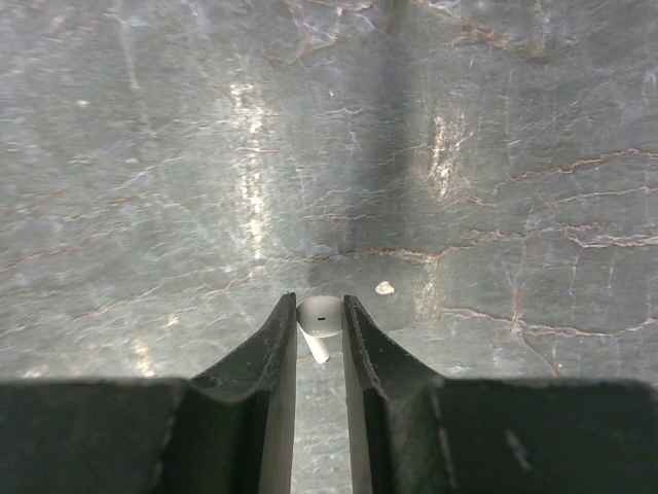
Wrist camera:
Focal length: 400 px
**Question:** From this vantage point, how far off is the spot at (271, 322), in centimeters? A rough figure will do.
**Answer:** Approximately 11 centimeters.

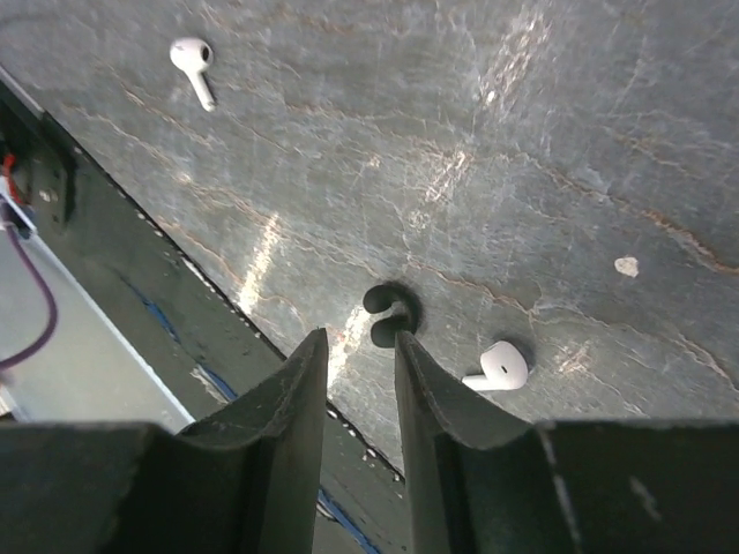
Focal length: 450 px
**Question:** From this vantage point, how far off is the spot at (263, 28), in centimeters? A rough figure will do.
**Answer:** Approximately 19 centimeters.

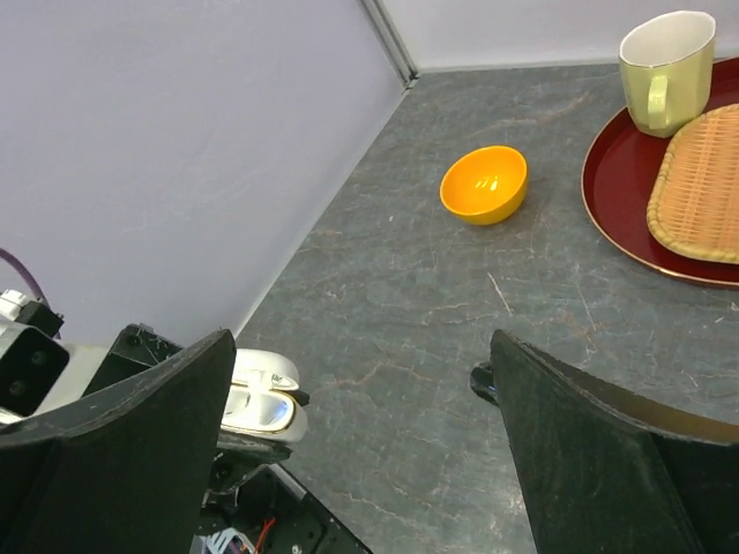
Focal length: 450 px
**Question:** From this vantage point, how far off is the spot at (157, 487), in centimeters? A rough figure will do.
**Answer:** Approximately 9 centimeters.

